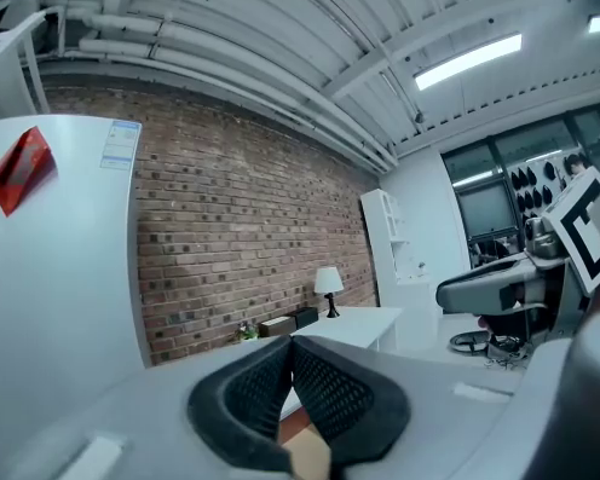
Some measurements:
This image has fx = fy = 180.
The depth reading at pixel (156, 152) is 2.7 feet.
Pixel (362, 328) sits 3.2 feet from the camera.
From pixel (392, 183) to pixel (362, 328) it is 9.8 feet.
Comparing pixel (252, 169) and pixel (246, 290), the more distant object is pixel (252, 169).
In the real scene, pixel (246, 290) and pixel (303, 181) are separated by 3.6 feet, point to point.
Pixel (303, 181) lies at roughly 5.5 feet from the camera.
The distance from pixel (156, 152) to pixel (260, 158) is 2.5 feet.
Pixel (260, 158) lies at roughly 4.5 feet from the camera.
